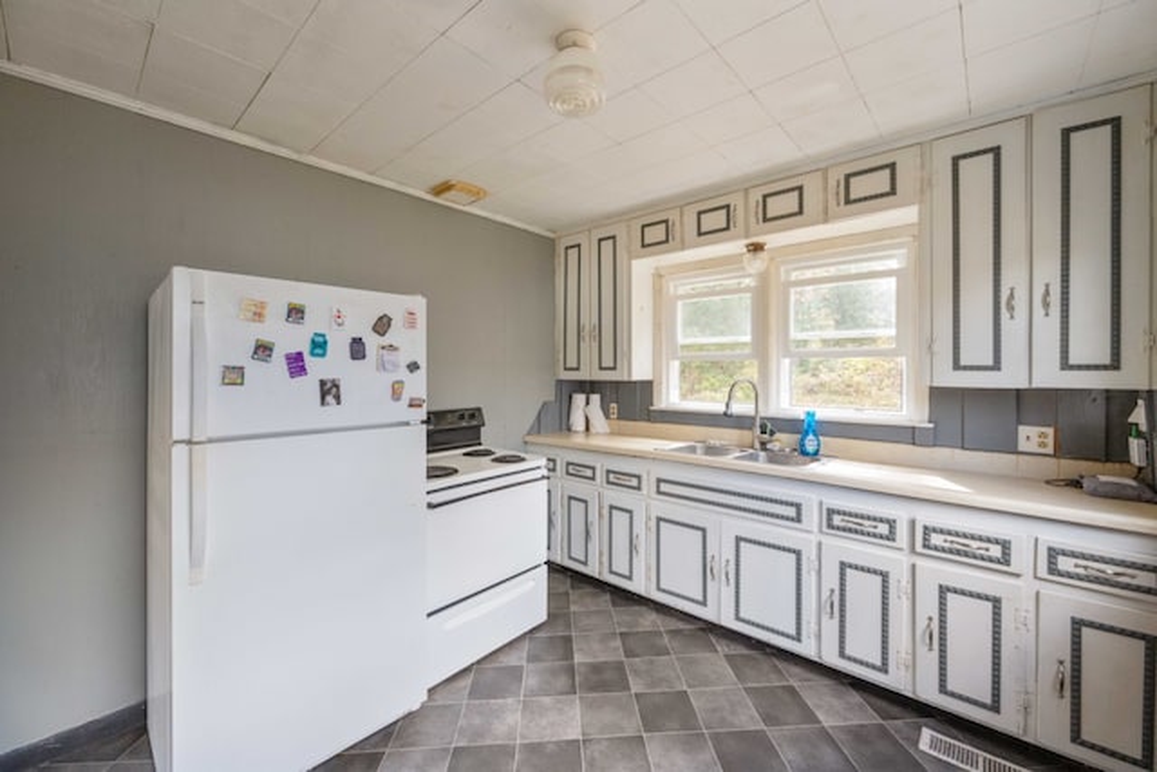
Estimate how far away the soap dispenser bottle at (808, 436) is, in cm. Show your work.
Endpoints: (810, 410), (809, 457)
Real span ~ 24.7 cm
Apparent span = sqrt((810 - 809)**2 + (457 - 410)**2) = 47 px
Focal length ~ 480 px
Distance from the camera = focal length * real span / apparent span = 480 * 24.7 / 47 = 252.3 cm
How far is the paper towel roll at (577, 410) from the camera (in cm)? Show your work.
Endpoints: (577, 392), (577, 432)
Real span ~ 28.9 cm
Apparent span = 432 - 392 = 40 px
Distance from the camera = focal length * real span / apparent span = 480 * 28.9 / 40 = 346.8 cm
